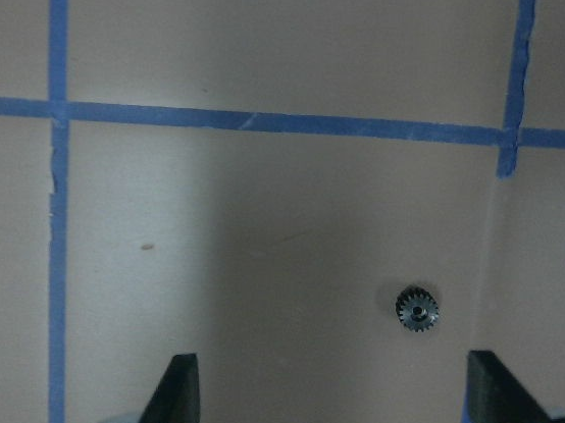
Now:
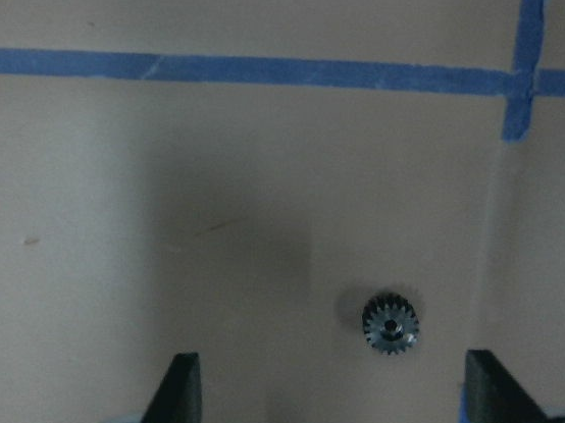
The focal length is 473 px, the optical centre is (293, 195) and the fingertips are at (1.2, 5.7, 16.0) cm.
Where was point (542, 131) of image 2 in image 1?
[524, 171]
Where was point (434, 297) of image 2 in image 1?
[449, 290]
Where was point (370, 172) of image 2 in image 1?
[402, 198]
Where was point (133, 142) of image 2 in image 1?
[229, 174]
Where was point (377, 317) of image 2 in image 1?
[408, 304]
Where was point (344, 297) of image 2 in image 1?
[382, 290]
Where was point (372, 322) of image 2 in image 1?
[404, 307]
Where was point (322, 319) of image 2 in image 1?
[365, 306]
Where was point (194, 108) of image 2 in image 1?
[276, 151]
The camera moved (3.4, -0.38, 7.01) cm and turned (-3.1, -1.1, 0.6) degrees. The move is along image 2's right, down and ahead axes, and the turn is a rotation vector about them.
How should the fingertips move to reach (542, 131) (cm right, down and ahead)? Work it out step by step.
Same point in image 1: (524, 171)
Lens distortion: small
Corrected for the turn = (524, 171) rotated by (3.1, 1.1, -0.6) degrees = (536, 142)
Shift in y = 142 - 131 = 11 px
Pixels from centre = 142 - 195 = -53 px
Depth = (focal length · move down - pixels from centre · move ahead) / shift = (473 · (-0.38) - (-53) · 7.01) / 11 = (-179.74 - (-371.53)) / 11 = 191.79 / 11 = 17.4 cm
Right of the camera = (x - centre x) · depth / focal length = (542 - 293) · 17.4 / 473 = 9.2 cm
Down from the camera = (y - centre y) · depth / focal length = (131 - 195) · 17.4 / 473 = -2.4 cm
From the fingertips = (right, down, depth) - fingertips = (9.2, -2.4, 17.4) - (1.2, 5.7, 16.0) = (8.0, -8.1, 1.4) cm
Between the fingers? no
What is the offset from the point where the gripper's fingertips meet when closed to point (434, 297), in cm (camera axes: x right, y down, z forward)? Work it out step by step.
Same point in image 1: (449, 290)
Lens distortion: small
Corrected for the turn = (449, 290) rotated by (3.1, 1.1, -0.6) degrees = (458, 262)
Shift in y = 262 - 297 = -35 px
Pixels from centre = 262 - 195 = 67 px
Depth = (focal length · move down - pixels from centre · move ahead) / shift = (473 · (-0.38) - 67 · 7.01) / (-35) = (-179.74 - 469.67) / (-35) = -649.41 / (-35) = 18.6 cm
Right of the camera = (x - centre x) · depth / focal length = (434 - 293) · 18.6 / 473 = 5.5 cm
Down from the camera = (y - centre y) · depth / focal length = (297 - 195) · 18.6 / 473 = 4.0 cm
From the fingertips = (right, down, depth) - fingertips = (5.5, 4.0, 18.6) - (1.2, 5.7, 16.0) = (4.3, -1.7, 2.6) cm
Between the fingers? no
